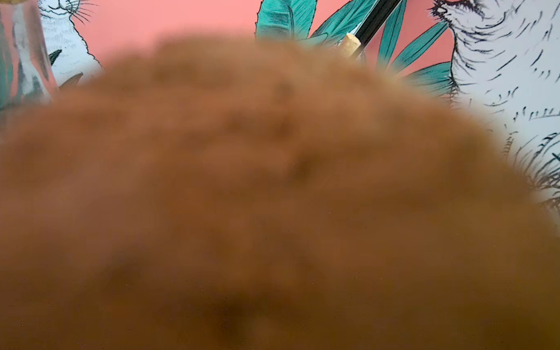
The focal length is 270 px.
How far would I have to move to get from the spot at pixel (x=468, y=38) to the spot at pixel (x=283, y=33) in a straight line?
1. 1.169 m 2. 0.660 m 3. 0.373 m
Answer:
3. 0.373 m
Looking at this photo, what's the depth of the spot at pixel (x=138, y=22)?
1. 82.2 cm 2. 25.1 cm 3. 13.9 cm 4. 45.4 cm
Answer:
4. 45.4 cm
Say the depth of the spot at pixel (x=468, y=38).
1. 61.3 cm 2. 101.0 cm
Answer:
1. 61.3 cm
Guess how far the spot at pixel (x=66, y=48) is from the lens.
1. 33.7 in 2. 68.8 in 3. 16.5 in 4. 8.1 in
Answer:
3. 16.5 in
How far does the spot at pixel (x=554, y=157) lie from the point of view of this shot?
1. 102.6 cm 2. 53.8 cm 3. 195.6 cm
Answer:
2. 53.8 cm
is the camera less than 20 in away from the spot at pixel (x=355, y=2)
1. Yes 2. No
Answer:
2. No
